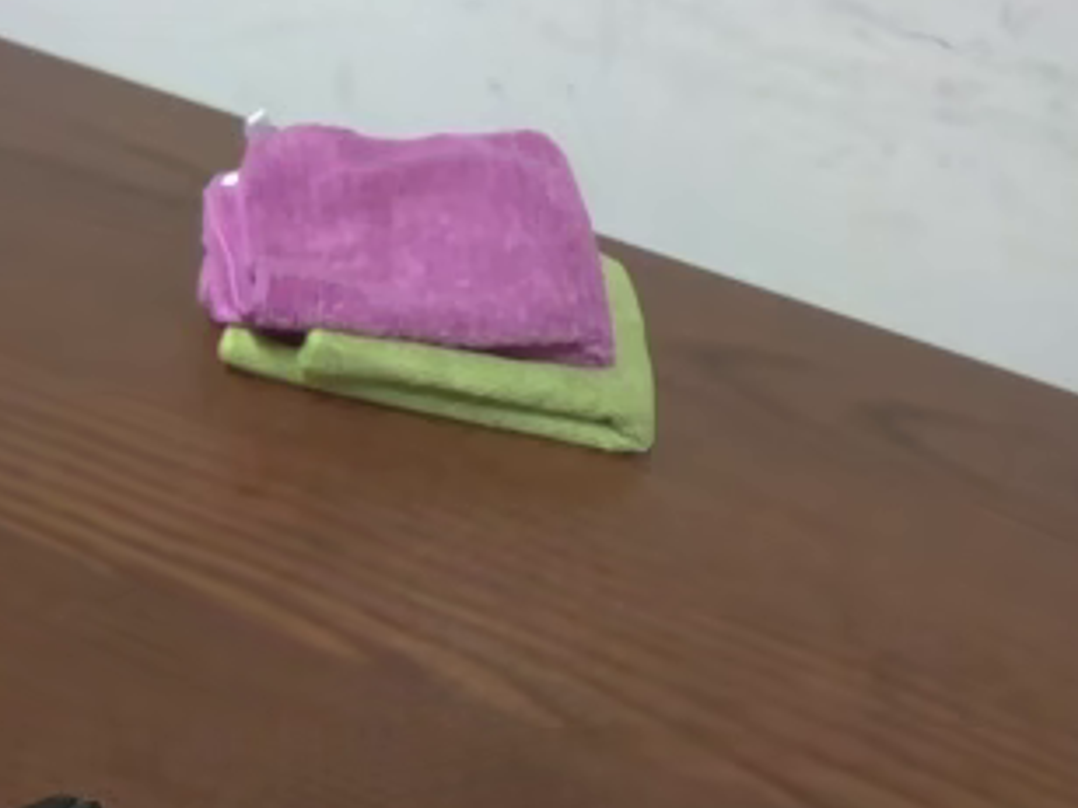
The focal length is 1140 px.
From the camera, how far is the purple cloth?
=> 440 millimeters
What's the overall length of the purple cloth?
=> 154 millimeters
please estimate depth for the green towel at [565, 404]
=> 441 millimeters
